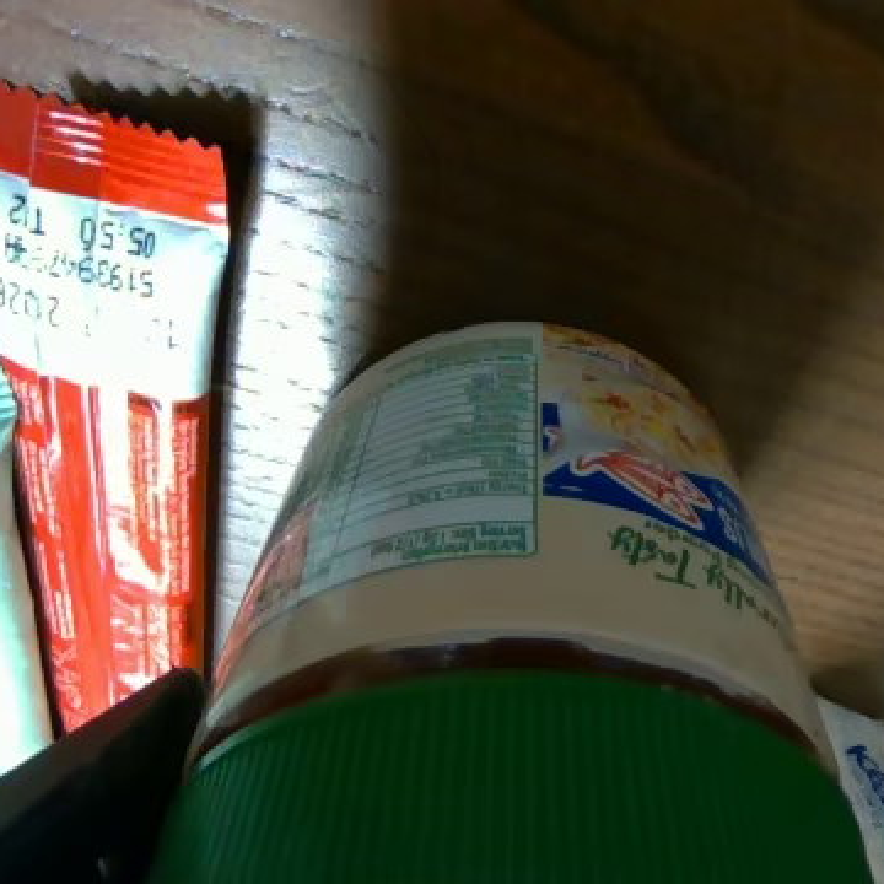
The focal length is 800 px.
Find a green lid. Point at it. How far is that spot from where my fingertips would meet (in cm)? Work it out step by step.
Where the fingertips would meet: pixel (533, 731), depth ~ 9.5 cm
Green lid: pixel (462, 774), depth ~ 5.6 cm
Ahead = object depth - fingertip depth = 5.6 - 9.5 = -3.9 cm
Right of the fingertips ~ -0.5 cm
Down from the fingertips ~ -1.1 cm
Straight-line distance = sqrt(ahead**2 + right**2 + down**2) = sqrt((-3.9)**2 + (-0.5)**2 + (-1.1)**2) = 4.1 cm
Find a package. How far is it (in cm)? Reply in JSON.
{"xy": [96, 195], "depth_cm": 9.5}
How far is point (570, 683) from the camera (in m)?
0.061
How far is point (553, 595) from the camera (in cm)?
6.8
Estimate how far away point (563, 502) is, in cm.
7.7
